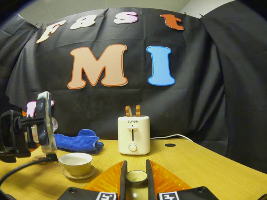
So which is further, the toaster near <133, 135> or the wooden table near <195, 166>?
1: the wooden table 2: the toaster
2: the toaster
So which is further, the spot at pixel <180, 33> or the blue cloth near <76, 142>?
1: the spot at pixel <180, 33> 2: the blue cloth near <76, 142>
1: the spot at pixel <180, 33>
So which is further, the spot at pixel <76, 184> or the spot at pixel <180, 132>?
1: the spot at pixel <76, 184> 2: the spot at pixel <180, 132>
2: the spot at pixel <180, 132>
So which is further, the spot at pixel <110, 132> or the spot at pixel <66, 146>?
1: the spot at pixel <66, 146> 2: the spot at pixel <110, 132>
2: the spot at pixel <110, 132>
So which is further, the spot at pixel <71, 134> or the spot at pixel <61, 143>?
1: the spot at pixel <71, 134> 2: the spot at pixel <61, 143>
1: the spot at pixel <71, 134>
